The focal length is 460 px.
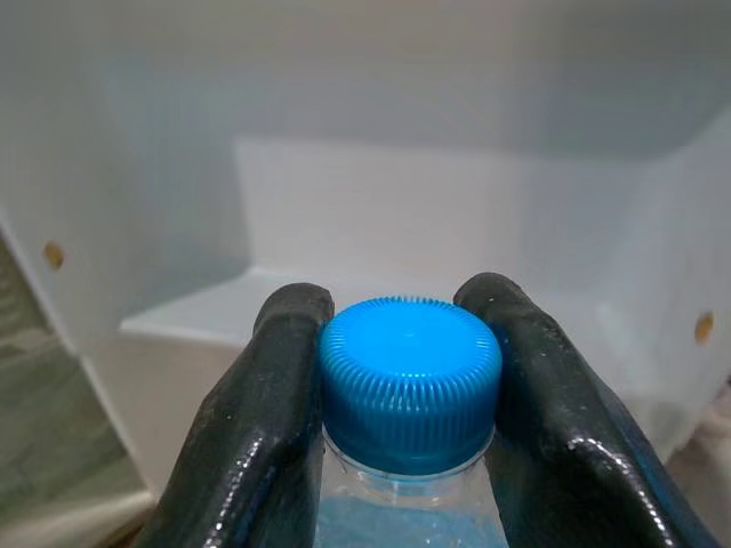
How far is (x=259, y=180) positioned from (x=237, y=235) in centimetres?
4.5

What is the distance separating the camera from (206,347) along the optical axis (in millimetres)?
281

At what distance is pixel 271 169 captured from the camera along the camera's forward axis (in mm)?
272

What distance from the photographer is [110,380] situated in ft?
1.017

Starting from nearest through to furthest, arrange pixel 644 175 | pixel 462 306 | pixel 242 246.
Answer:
pixel 462 306, pixel 644 175, pixel 242 246

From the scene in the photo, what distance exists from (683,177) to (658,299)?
0.200 feet

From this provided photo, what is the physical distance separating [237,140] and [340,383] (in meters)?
0.229

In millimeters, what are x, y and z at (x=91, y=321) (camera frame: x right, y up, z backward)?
(-170, -32, -286)

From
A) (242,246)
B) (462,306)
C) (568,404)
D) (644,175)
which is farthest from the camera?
(242,246)

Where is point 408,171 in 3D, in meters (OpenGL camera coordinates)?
(0.023, 0.053, -0.250)

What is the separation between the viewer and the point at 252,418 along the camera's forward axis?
2.28 inches

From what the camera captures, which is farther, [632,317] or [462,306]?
[632,317]

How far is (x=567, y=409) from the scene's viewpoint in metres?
0.059

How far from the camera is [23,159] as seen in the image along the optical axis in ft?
0.774

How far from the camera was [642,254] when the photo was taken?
23.5 cm

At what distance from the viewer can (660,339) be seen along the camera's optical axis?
9.00 inches

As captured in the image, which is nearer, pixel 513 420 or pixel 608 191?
pixel 513 420

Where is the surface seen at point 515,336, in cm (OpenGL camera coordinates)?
(2.4, -1.0, -7.2)

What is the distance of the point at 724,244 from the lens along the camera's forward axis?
0.191 m

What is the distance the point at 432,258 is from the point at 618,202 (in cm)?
10.1

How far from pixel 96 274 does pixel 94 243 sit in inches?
0.76

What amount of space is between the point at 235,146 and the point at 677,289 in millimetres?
243
